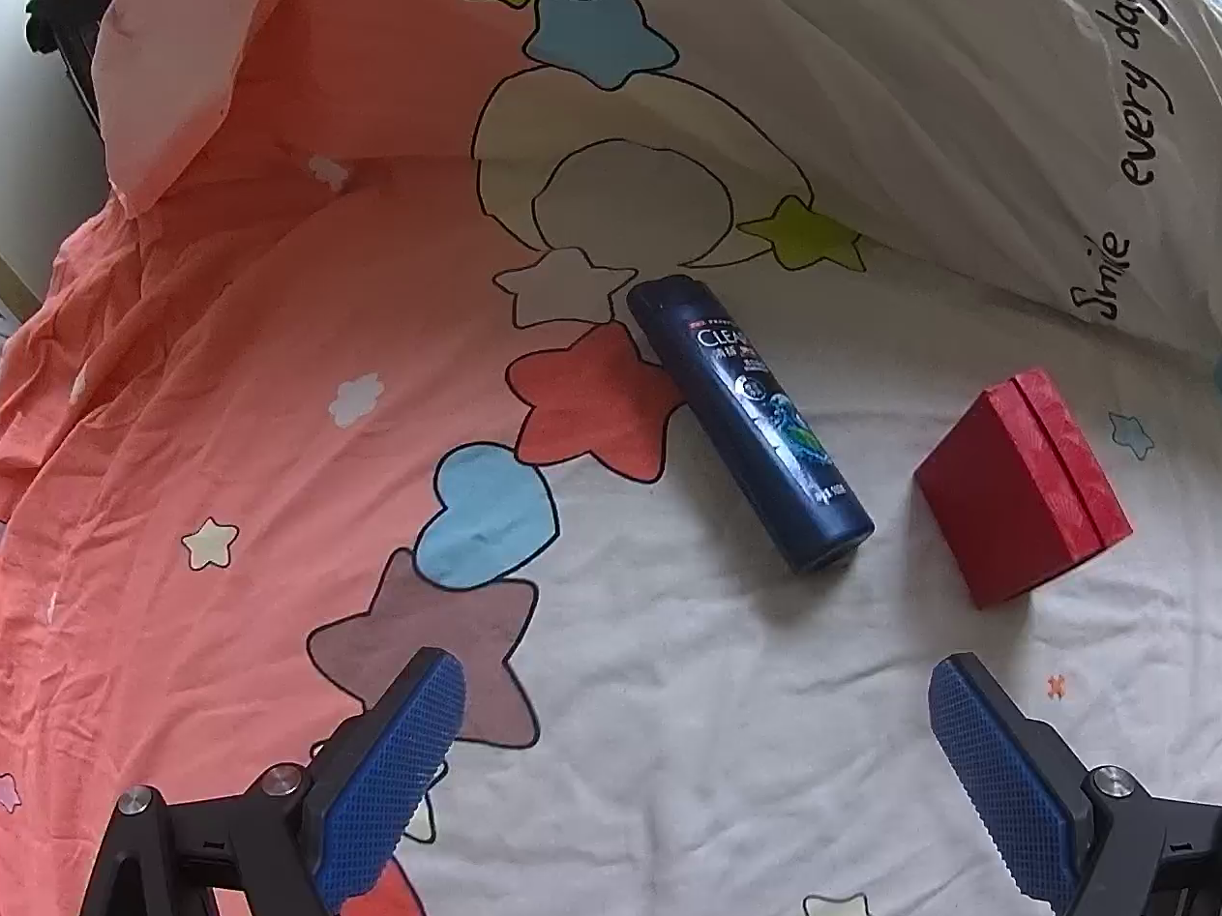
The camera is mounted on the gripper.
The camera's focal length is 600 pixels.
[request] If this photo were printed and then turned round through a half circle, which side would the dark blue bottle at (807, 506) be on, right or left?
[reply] Left.
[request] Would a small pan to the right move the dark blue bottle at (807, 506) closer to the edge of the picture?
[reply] No.
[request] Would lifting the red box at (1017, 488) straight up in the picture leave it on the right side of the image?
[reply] Yes.
